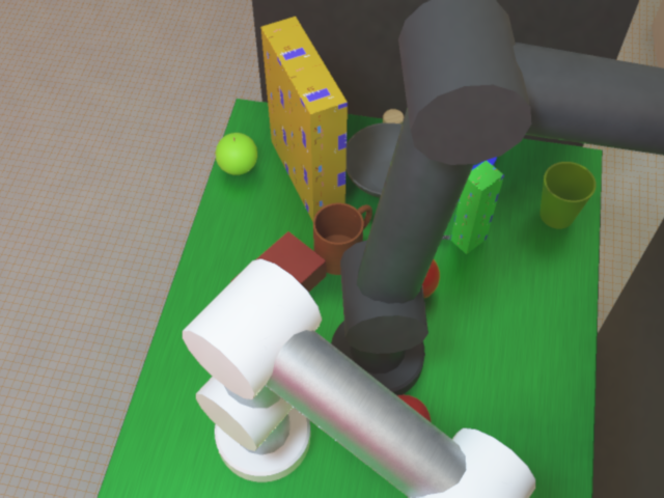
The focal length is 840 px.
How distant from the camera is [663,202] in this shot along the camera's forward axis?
2.304 m

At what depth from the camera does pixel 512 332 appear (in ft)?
4.270

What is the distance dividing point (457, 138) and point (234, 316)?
28.8 cm

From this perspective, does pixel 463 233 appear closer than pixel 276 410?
No

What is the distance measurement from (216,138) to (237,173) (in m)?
1.023

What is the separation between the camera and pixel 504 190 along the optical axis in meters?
1.451

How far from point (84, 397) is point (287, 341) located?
1270 millimetres

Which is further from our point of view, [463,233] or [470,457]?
[463,233]

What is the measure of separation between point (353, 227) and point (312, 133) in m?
0.204

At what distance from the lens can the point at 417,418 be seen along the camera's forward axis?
0.909 m

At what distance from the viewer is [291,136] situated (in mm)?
1349

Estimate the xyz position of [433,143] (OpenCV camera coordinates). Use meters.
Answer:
(0.092, -0.096, 0.768)

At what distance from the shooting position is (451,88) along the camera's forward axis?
71.2 cm

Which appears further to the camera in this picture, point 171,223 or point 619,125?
point 171,223

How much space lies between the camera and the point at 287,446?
3.820 feet

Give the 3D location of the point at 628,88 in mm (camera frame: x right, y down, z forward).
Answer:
(273, -148, 781)

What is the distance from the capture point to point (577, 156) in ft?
4.896
